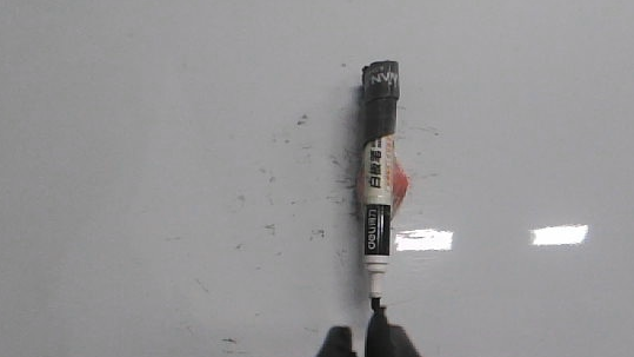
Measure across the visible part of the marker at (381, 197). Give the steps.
Actual size ≈ 13.1 cm
Edges: (381, 61), (381, 297)
Apparent size = 297 − 61 = 236 px
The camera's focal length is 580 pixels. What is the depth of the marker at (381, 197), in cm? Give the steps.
Depth = focal length × actual size / apparent size = 580 × 13.1 / 236 = 32.2 cm
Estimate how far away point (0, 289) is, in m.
0.34
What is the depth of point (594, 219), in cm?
34.8
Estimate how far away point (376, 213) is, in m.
0.31
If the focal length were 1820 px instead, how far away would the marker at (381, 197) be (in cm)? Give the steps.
Depth = focal length × actual size / apparent size = 1820 × 13.1 / 236 = 101.0 cm
